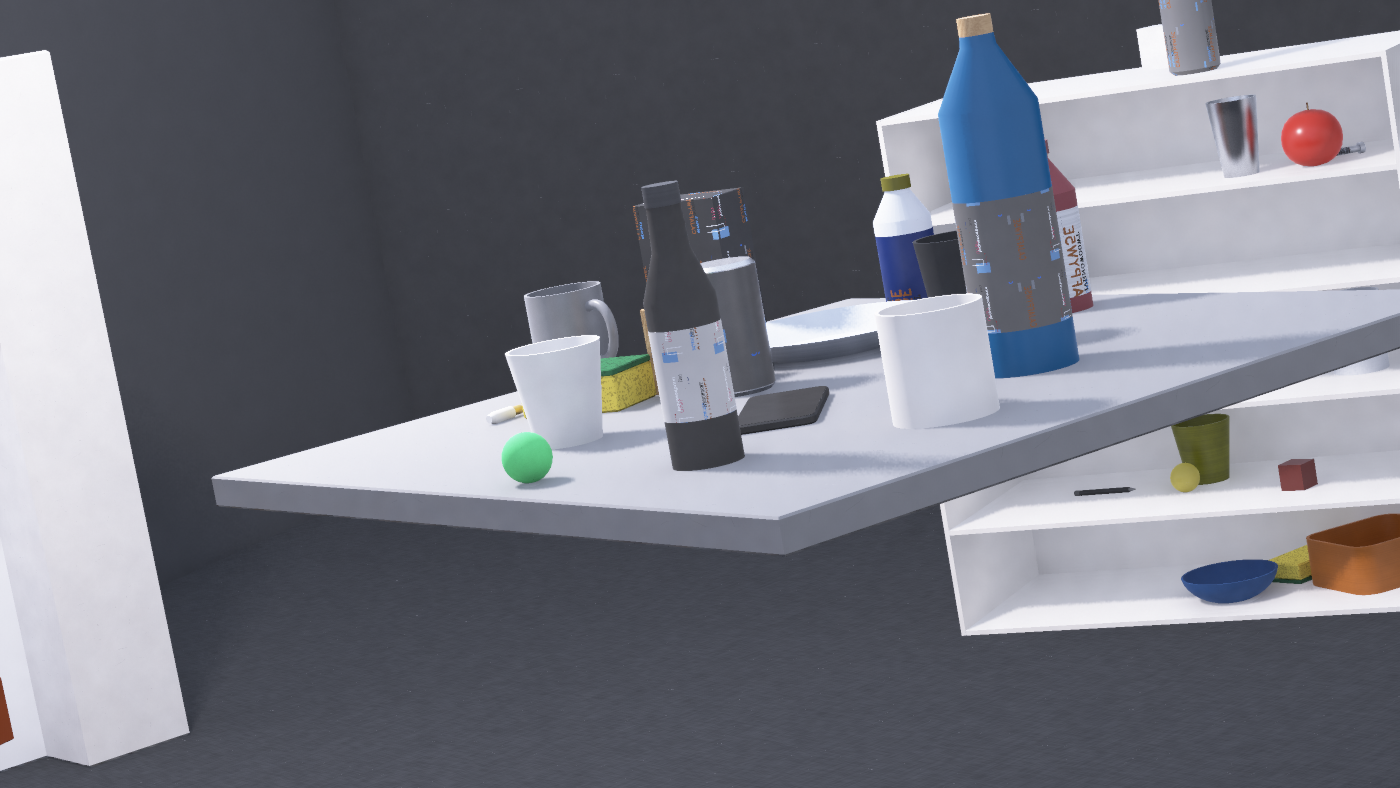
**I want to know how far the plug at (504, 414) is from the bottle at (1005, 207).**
1.8 feet

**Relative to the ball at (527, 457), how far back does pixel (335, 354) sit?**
13.5 feet

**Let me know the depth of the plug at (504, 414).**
9.7 feet

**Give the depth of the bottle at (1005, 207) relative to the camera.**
8.7 feet

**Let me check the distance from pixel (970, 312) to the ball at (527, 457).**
1.3 feet

